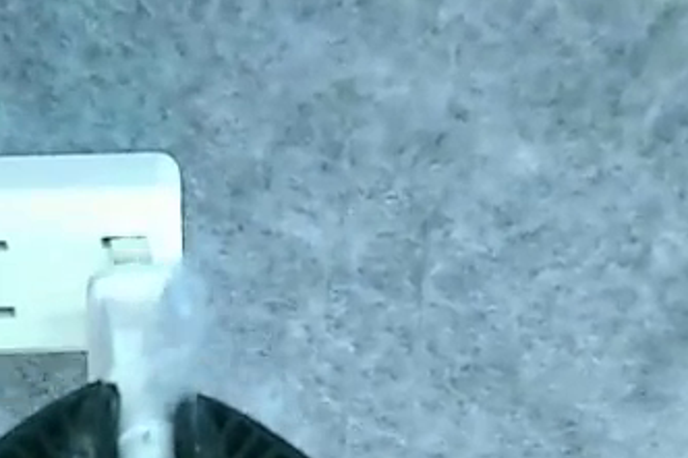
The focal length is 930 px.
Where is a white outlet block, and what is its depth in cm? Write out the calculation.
Position in the image: (21, 249)
Endpoints: (10, 155), (15, 350)
Apparent size = √((15 - 10)² + (350 - 155)²) = 195 px
True size ≈ 3.2 cm
Distance = focal length × true size / apparent size = 930 × 3.2 / 195 = 15.3 cm
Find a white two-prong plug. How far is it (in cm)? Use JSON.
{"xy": [137, 342], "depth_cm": 13.2}
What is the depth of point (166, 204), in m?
0.147
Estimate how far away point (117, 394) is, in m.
0.129
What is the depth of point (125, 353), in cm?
13.2
